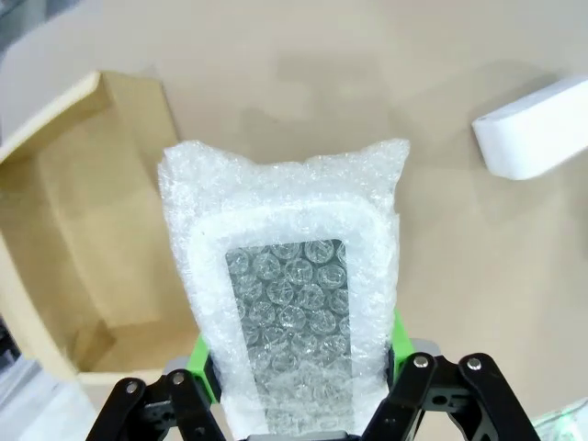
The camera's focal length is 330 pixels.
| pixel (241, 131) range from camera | 27.4 cm |
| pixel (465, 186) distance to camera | 27.1 cm |
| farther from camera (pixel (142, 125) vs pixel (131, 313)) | pixel (131, 313) |
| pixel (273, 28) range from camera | 24.4 cm |
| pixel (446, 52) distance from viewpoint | 23.7 cm |
